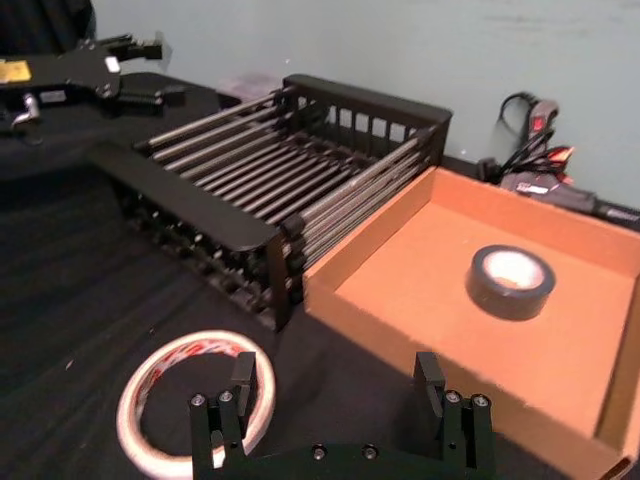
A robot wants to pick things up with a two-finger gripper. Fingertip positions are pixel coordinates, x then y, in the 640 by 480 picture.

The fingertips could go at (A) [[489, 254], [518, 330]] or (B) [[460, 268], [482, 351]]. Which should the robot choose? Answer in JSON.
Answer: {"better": "A", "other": "slips"}

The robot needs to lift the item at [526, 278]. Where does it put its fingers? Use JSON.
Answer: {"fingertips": [[454, 270], [561, 309]]}

